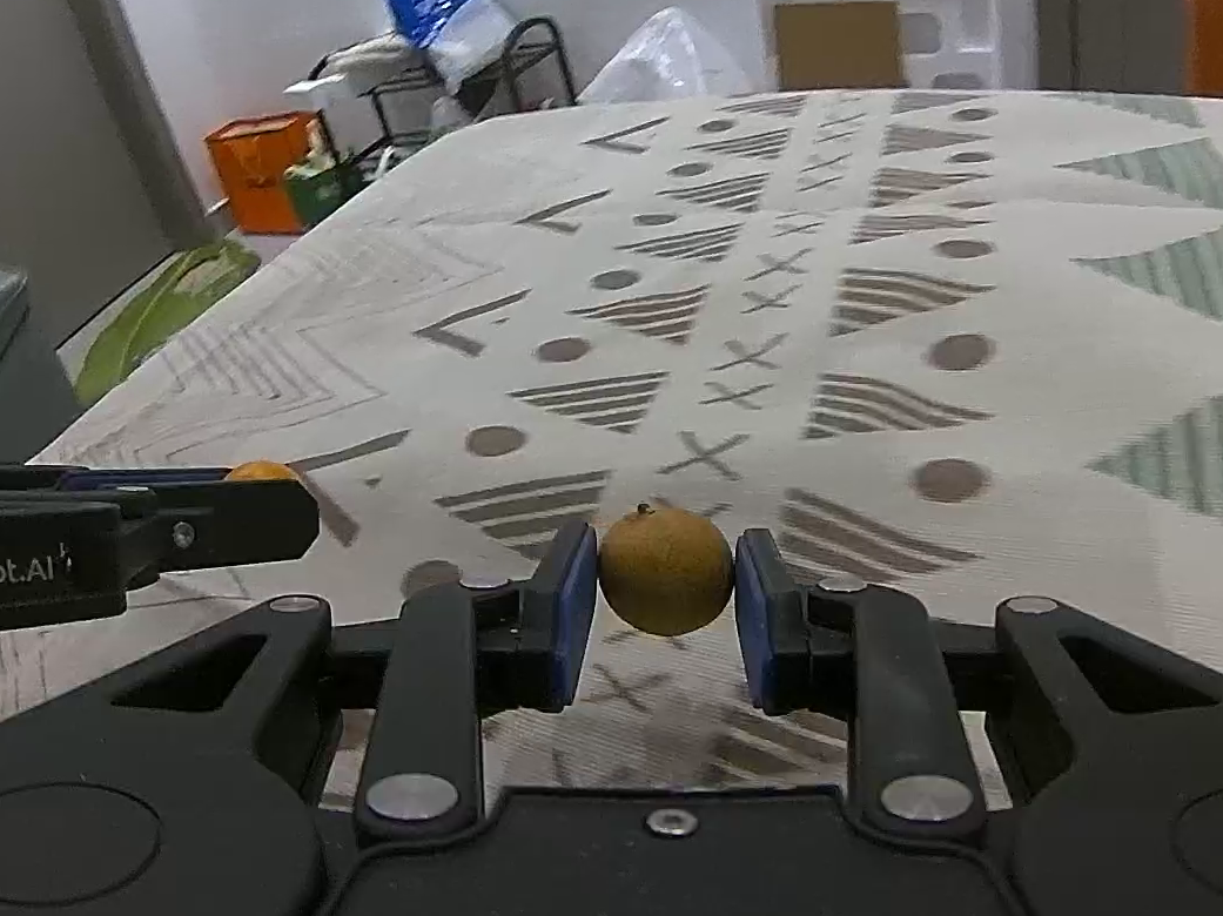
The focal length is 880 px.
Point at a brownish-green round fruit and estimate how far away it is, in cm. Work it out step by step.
Pixel: (662, 558)
Edge pixels: (658, 635), (672, 508)
Size in the image = √((672 − 658)² + (635 − 508)²) = 128 px
True size ≈ 1.9 cm
Distance from the camera = focal length × true size ÷ size in the image = 880 × 1.9 ÷ 128 = 13.1 cm
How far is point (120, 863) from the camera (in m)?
0.042
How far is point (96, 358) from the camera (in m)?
2.046
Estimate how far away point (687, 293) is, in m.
0.300
